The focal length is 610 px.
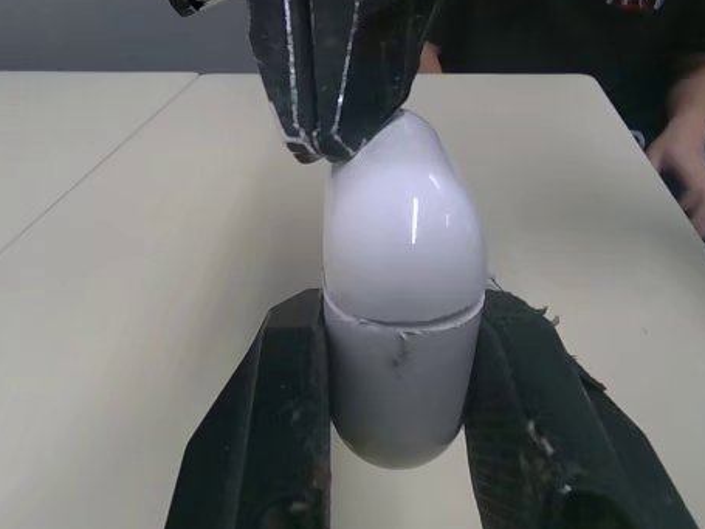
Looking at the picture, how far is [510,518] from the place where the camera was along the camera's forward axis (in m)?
0.068

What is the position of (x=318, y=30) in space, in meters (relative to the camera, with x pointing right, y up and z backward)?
(-0.004, 0.028, -0.073)

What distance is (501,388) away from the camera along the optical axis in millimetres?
68

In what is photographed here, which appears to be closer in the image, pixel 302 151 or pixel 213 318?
pixel 302 151

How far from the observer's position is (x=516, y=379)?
0.067m

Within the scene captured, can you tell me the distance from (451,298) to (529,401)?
0.014m

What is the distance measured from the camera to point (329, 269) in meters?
0.076

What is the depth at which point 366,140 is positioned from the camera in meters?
0.076

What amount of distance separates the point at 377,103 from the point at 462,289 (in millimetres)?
24

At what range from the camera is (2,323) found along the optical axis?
0.291 m

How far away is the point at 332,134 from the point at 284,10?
0.062ft

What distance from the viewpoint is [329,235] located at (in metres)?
0.075

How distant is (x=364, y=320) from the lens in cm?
7.1

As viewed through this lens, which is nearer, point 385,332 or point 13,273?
point 385,332

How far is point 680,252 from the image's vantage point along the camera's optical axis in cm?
32.0

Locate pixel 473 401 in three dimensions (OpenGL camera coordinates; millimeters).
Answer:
(15, -17, -78)

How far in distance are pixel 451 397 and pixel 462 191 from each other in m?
0.026

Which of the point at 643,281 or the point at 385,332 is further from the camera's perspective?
the point at 643,281

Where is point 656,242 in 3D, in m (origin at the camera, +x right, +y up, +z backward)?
(0.164, 0.012, -0.328)

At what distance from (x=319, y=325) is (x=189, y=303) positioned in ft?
0.767

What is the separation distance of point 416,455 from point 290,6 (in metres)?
0.061
